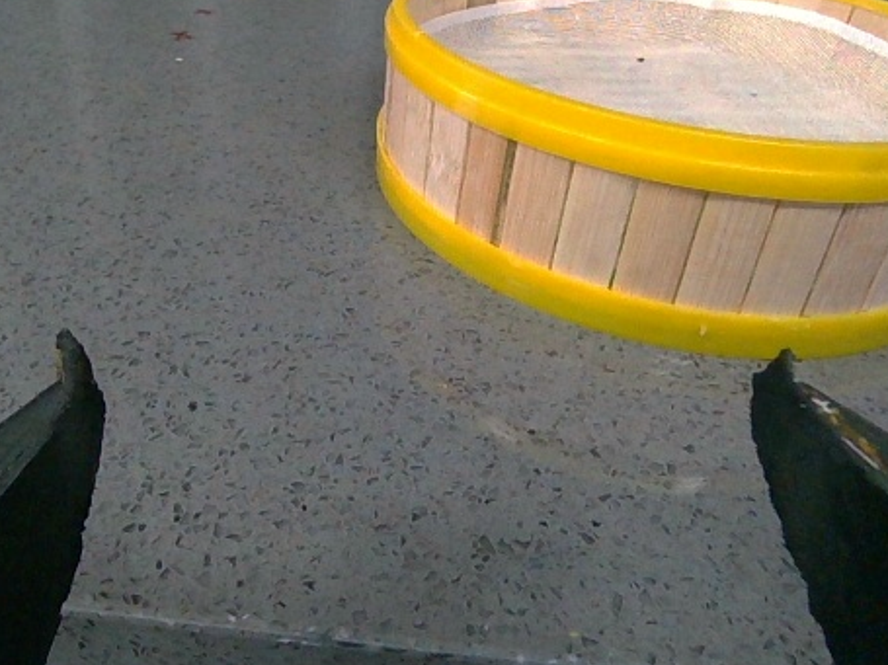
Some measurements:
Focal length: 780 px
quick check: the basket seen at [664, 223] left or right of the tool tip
right
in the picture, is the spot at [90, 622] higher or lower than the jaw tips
lower
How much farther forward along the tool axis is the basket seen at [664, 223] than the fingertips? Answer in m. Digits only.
0.106
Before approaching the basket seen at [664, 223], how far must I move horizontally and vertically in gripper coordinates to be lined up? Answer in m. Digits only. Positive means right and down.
(0.076, 0.034)
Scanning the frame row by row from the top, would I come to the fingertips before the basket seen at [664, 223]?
no
